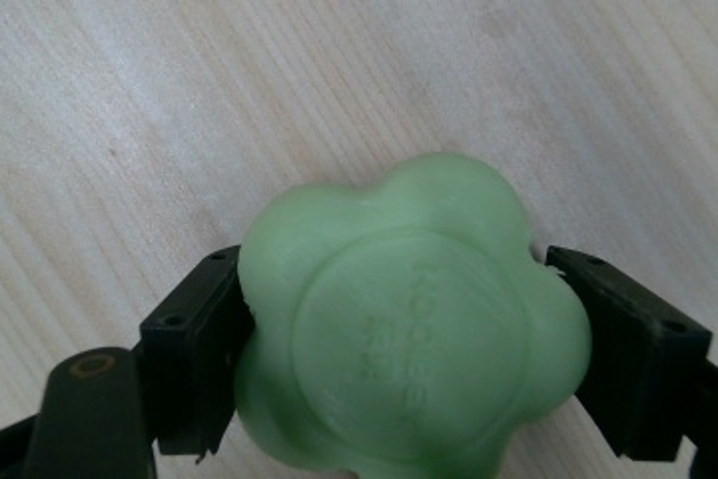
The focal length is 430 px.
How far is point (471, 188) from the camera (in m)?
0.070
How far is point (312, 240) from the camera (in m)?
0.067
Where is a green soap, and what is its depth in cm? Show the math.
Location: (419, 346)
Opposite edges: (256, 316), (585, 316)
Apparent size = 585 - 256 = 329 px
Real size ~ 5.3 cm
Distance = focal length * real size / apparent size = 430 * 5.3 / 329 = 6.9 cm
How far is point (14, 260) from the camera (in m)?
0.103
